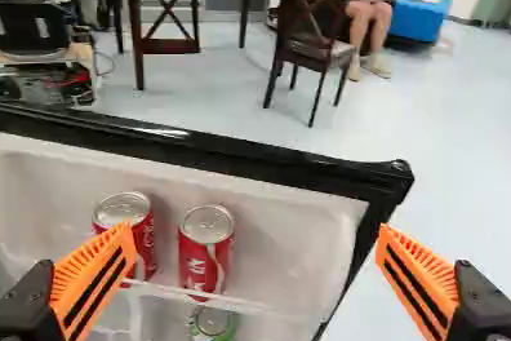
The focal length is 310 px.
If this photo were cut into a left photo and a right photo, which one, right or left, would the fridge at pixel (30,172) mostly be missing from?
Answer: Right.
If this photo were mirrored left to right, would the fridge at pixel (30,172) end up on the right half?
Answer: Yes.
